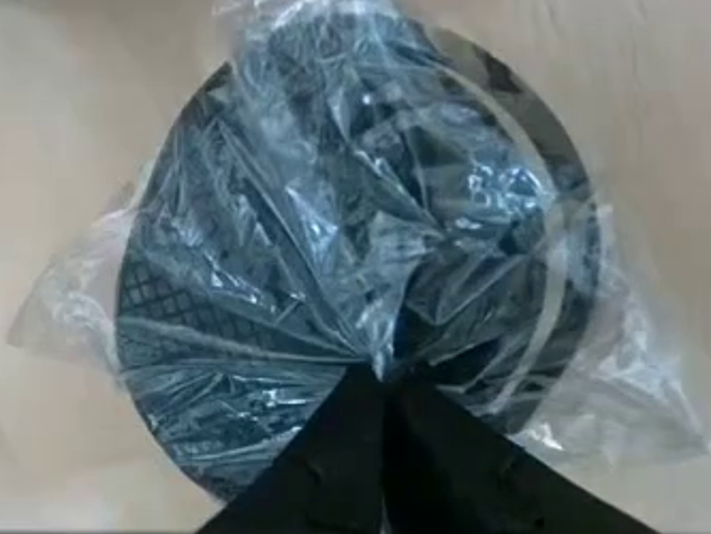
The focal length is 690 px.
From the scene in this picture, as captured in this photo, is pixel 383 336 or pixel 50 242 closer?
pixel 383 336

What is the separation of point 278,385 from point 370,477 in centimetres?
4.7

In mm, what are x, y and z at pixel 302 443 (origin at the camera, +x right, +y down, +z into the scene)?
(-6, 19, 76)

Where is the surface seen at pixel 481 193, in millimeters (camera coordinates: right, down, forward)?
(20, -12, 114)

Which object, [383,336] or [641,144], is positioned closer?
[383,336]

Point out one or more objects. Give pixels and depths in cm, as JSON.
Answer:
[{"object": "plastic-wrapped dark disc", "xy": [357, 261], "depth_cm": 11.1}]

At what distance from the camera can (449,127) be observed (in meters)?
0.116

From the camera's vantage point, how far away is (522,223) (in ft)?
0.376

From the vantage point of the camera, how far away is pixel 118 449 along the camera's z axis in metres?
0.188

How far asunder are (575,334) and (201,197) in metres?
0.067

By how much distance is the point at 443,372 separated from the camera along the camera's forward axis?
4.32 inches

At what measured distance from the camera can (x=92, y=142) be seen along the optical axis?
0.556ft

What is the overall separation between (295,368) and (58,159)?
0.330 feet

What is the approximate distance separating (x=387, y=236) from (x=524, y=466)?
0.048 metres

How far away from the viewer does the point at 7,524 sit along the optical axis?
0.207 metres

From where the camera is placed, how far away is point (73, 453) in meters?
0.193

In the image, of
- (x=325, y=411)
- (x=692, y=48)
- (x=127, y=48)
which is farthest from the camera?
(x=127, y=48)

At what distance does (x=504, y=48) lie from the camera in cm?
13.9
